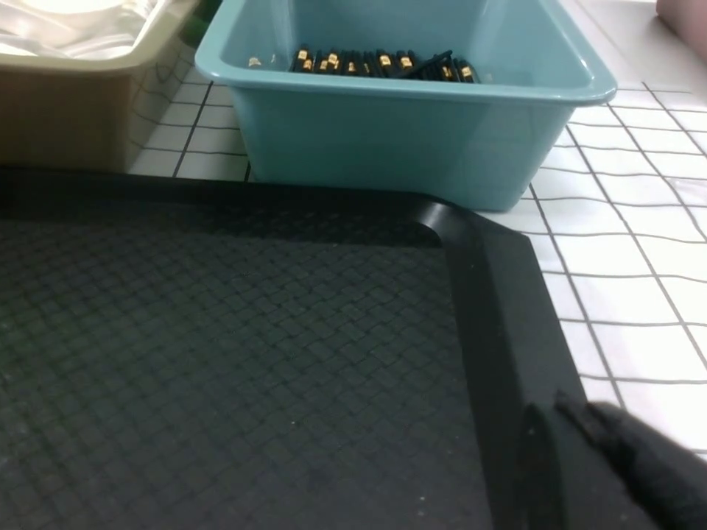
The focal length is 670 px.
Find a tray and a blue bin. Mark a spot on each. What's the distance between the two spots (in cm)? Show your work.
Tray: pixel (498, 294), depth ≈ 33.4 cm
Blue bin: pixel (387, 139), depth ≈ 40.1 cm
Difference in the image plane ≈ 10.4 cm
Depth difference = 40.1 - 33.4 = 6.7 cm
Straight-line distance = √(difference in the image plane² + depth difference²) = √(10.4² + 6.7²) = 12.4 cm
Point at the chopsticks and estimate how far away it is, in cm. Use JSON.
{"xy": [380, 62], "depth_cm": 62.5}
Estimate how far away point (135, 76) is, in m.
0.396
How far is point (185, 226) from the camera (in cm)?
40.8
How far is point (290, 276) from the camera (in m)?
0.374
